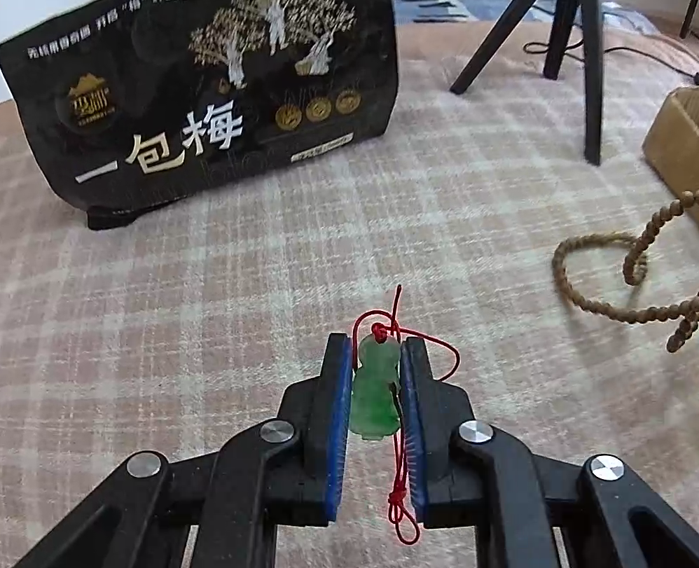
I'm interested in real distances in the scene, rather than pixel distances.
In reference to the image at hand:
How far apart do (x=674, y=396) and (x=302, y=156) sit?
0.904 feet

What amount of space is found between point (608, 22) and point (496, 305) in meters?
0.611

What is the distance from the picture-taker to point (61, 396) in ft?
0.631

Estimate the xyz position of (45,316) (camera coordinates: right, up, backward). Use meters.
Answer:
(-0.189, -0.026, -0.220)

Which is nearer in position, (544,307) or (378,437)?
(378,437)

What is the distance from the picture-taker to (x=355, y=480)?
0.175m

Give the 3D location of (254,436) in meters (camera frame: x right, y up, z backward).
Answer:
(-0.018, -0.030, -0.079)

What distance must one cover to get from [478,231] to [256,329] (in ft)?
0.458

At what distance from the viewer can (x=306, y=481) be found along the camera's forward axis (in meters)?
0.072

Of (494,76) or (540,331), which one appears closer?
(540,331)

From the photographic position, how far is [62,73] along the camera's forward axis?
17.6 cm

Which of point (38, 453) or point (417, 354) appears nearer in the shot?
point (417, 354)

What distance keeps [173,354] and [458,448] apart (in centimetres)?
17.4

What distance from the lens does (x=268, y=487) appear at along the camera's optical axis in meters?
0.069

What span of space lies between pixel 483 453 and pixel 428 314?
0.491 ft

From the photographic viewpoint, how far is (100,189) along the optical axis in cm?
23.4

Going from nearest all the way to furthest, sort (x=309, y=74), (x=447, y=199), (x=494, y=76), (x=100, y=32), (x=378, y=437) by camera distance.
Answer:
(x=378, y=437) → (x=100, y=32) → (x=309, y=74) → (x=447, y=199) → (x=494, y=76)

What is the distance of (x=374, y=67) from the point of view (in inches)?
9.84

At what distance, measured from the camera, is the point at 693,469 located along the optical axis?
15.6 centimetres

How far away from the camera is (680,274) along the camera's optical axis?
224 mm

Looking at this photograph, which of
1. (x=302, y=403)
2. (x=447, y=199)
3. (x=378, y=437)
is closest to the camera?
(x=302, y=403)

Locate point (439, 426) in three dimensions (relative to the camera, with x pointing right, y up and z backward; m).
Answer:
(0.018, -0.029, -0.082)

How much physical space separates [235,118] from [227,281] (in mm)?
100
